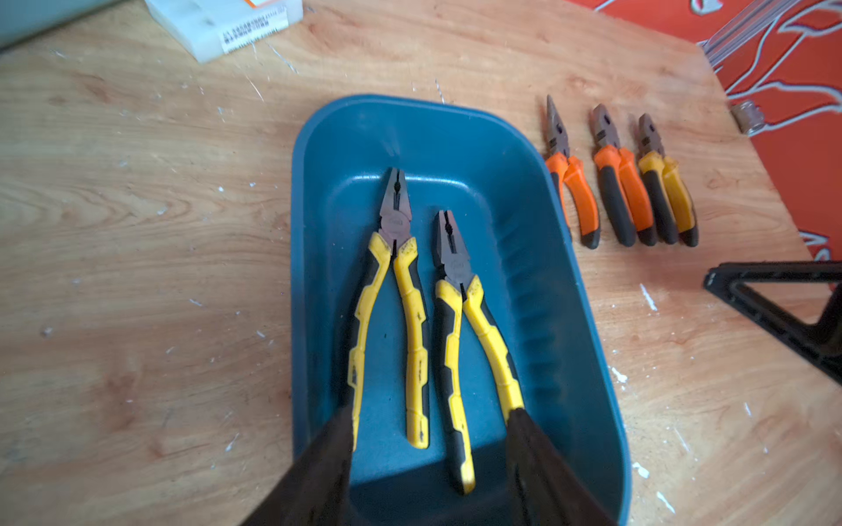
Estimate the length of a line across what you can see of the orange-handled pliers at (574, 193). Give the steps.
Real size ≈ 14.5 cm
Edges: (546, 112), (593, 248)
Size in pixels = √((593 − 546)² + (248 − 112)²) = 144 px
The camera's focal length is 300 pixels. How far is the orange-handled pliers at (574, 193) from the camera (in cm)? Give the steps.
Depth = focal length × real size ÷ size in pixels = 300 × 14.5 ÷ 144 = 30.2 cm
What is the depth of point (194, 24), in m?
0.204
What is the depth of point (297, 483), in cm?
6.2
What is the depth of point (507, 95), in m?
0.320
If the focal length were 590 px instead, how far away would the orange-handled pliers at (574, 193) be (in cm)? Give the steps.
Depth = focal length × real size ÷ size in pixels = 590 × 14.5 ÷ 144 = 59.4 cm
